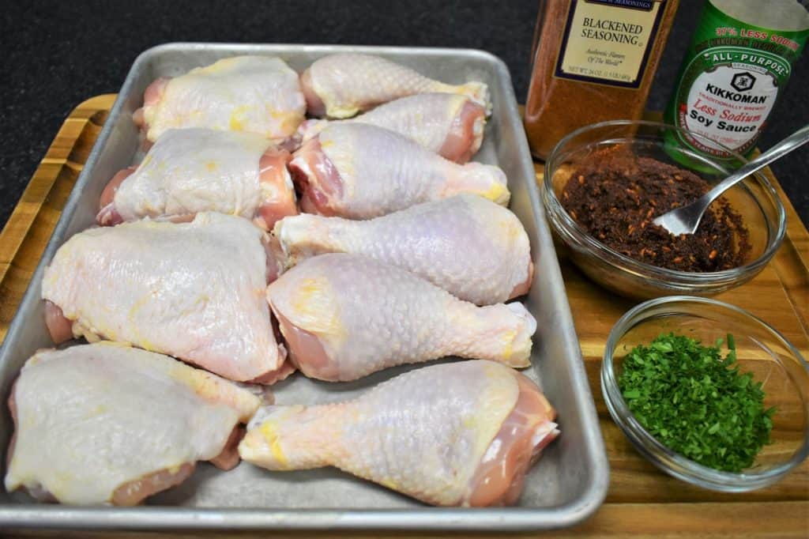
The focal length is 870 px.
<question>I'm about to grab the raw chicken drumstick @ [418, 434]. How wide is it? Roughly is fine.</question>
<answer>About 5 cm</answer>
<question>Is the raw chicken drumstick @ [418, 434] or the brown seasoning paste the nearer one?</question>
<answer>The raw chicken drumstick</answer>
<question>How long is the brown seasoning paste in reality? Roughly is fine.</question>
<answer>About 10 cm</answer>
